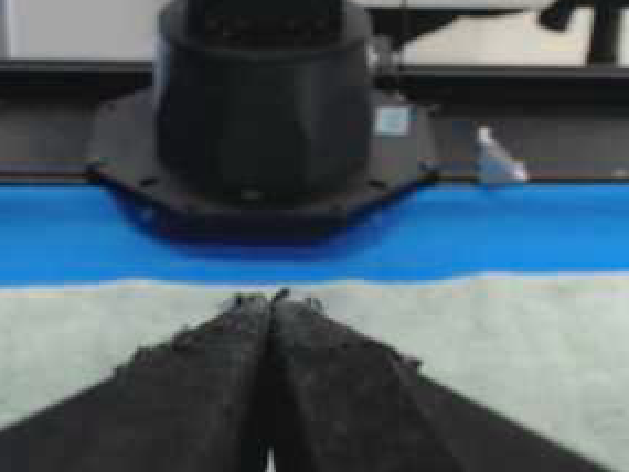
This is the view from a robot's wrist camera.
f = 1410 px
[INFO] more distant of the surface at (129, 76) / the surface at (23, 232): surface at (129, 76)
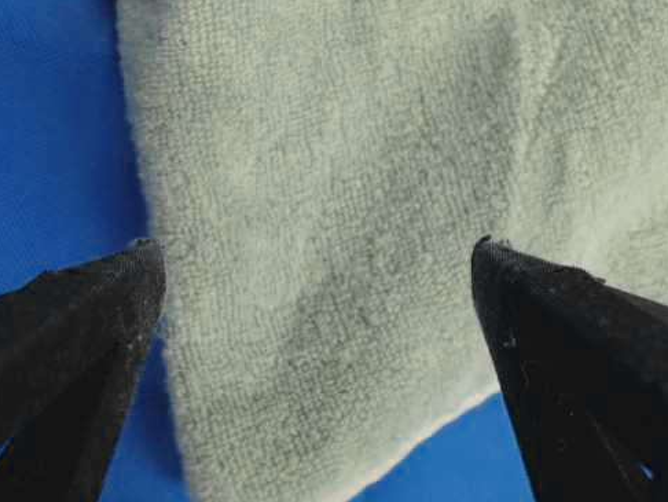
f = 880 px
[INFO] more distant of the surface at (555, 425) / the surface at (653, 211): surface at (653, 211)
